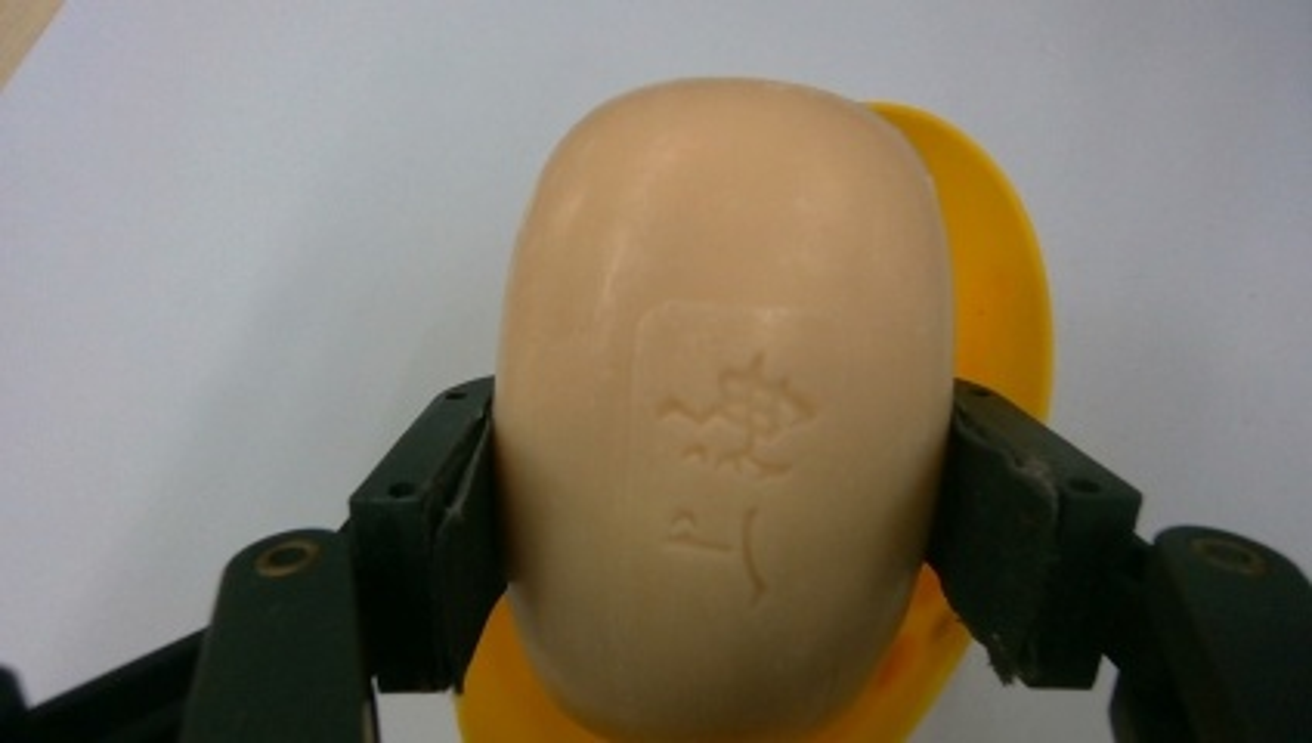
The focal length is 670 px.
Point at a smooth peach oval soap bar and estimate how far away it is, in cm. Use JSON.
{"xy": [725, 360], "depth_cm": 7.4}
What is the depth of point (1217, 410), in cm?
15.8
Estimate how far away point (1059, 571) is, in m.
0.069
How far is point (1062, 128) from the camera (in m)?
0.185
